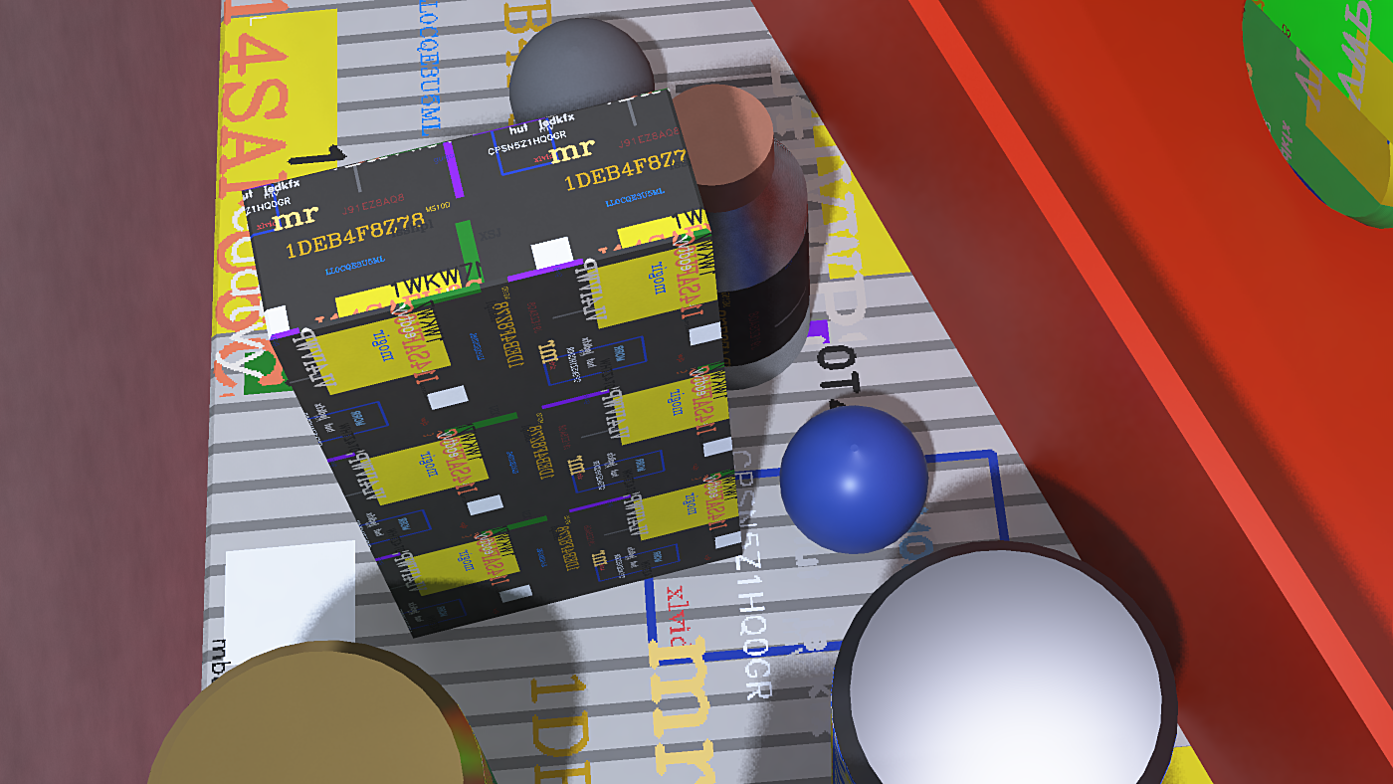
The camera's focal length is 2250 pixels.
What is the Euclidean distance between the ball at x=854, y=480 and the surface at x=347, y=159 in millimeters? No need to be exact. Roughly 199 millimeters.
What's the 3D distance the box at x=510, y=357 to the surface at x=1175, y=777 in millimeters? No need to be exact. Roughly 218 millimeters.
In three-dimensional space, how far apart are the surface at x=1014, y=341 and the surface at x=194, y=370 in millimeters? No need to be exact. Roughly 1046 millimeters.
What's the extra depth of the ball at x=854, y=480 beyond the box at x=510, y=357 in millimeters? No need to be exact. Roughly 97 millimeters.
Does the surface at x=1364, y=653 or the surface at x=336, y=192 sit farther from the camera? The surface at x=1364, y=653.
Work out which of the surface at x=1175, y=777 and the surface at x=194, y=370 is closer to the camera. The surface at x=1175, y=777.
